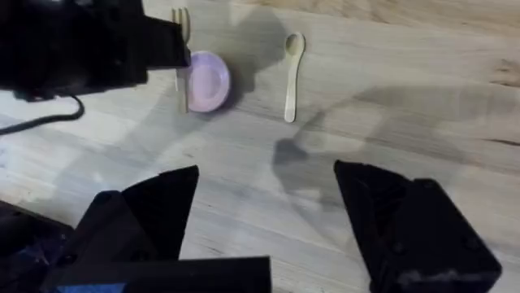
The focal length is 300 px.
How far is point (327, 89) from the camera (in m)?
0.362
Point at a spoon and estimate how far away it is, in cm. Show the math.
Position in the image: (295, 41)
Opposite edges: (294, 120), (295, 33)
Apparent span = √((295 - 294)² + (120 - 33)²) = 87 px
Actual span ≈ 10.6 cm
Depth = focal length × actual span / apparent span = 300 × 10.6 / 87 = 36.6 cm
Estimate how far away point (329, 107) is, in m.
0.363
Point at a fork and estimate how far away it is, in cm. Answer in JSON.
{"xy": [179, 13], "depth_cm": 31.8}
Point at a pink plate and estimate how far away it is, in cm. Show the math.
Position in the image: (208, 72)
Opposite edges: (209, 52), (209, 111)
Apparent span = 111 - 52 = 59 px
Actual span ≈ 7.6 cm
Depth = focal length × actual span / apparent span = 300 × 7.6 / 59 = 38.6 cm
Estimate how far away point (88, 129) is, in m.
0.458
